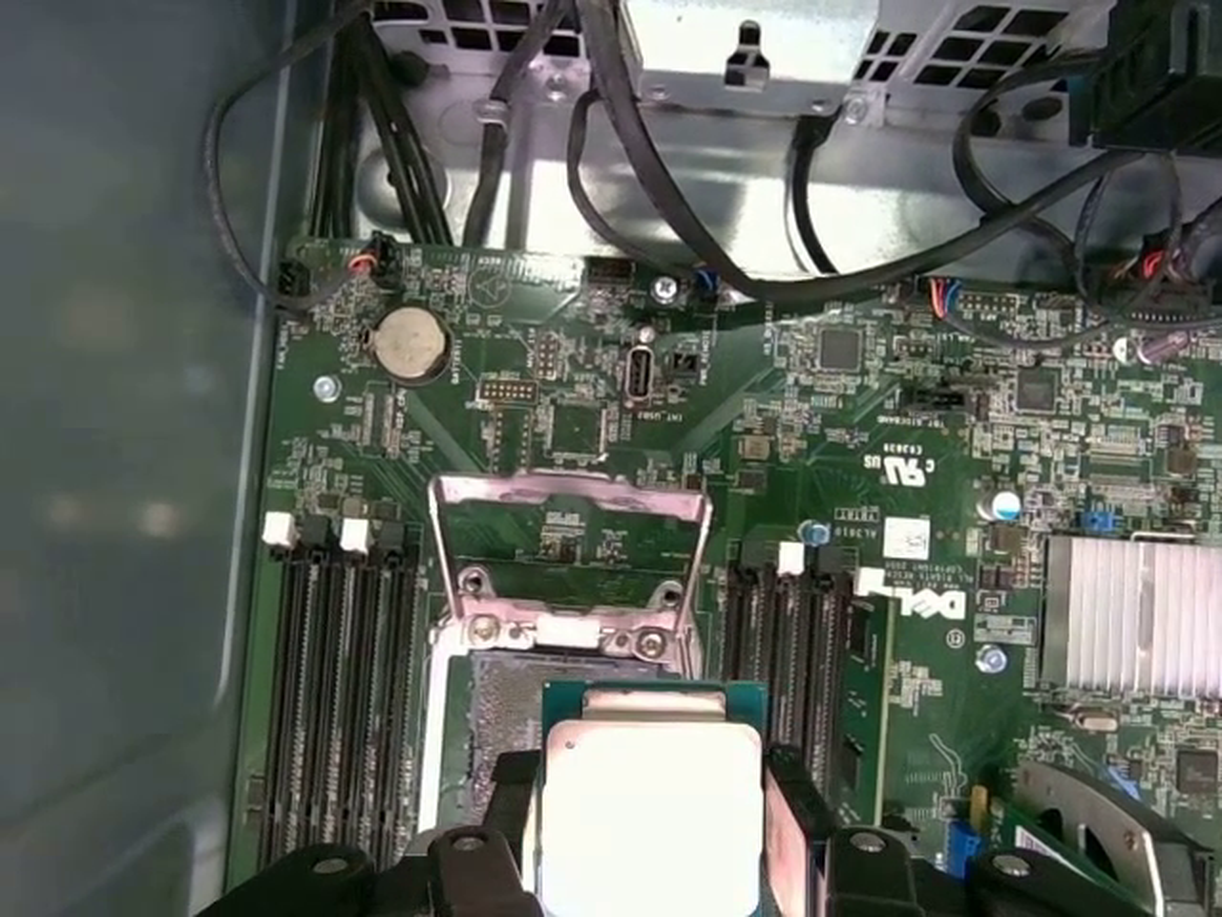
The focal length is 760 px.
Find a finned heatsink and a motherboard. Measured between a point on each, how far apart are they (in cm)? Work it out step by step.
Finned heatsink: pixel (1135, 606), depth ≈ 20.7 cm
Motherboard: pixel (923, 530), depth ≈ 21.6 cm
Difference across the image ≈ 5.9 cm
Depth difference = 21.6 - 20.7 = 0.9 cm
Straight-line distance = √(difference across the image² + depth difference²) = √(5.9² + 0.9²) = 6.0 cm
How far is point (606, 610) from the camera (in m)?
0.21
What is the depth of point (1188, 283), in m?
0.21
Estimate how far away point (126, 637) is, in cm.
16.2
